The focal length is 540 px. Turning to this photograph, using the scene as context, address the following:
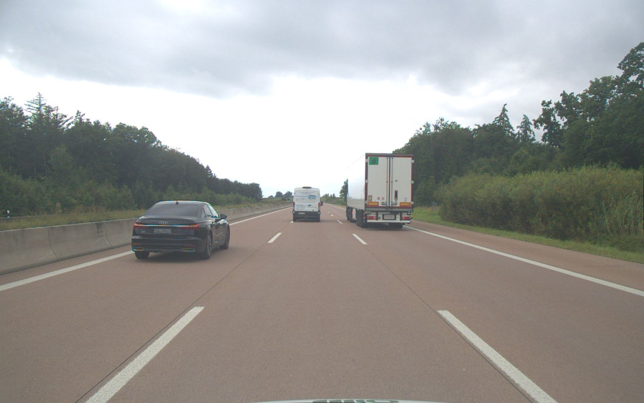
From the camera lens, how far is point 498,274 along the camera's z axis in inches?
457

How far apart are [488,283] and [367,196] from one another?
683 inches

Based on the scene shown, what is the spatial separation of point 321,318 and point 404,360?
197 centimetres

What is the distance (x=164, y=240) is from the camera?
10.8 meters

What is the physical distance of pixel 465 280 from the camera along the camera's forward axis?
10613 mm

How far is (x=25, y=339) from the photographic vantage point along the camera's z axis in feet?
19.4

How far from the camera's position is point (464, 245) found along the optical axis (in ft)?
62.5

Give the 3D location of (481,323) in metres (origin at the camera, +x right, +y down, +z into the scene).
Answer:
(1.97, 1.53, 6.93)

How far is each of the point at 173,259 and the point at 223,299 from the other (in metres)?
2.77

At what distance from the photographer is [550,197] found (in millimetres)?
27824

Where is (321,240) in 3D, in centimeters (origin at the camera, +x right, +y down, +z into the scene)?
(-24, 156, 2076)

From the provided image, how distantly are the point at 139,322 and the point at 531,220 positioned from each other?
92.7 feet

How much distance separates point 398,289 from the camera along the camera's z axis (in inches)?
373

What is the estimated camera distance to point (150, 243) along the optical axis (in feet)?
34.8

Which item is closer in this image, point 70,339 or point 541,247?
point 70,339

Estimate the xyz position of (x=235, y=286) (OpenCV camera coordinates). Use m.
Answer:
(-1.62, 1.49, 9.63)

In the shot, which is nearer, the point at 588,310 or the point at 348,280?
the point at 588,310

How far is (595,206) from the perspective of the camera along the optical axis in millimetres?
25655

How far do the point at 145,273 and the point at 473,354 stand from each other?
7725mm

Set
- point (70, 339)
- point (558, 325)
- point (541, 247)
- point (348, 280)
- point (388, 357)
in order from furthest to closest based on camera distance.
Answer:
point (541, 247) → point (348, 280) → point (558, 325) → point (70, 339) → point (388, 357)

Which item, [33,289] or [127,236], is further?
[127,236]

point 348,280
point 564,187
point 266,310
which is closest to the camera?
point 266,310

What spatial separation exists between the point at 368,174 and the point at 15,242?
18432 millimetres
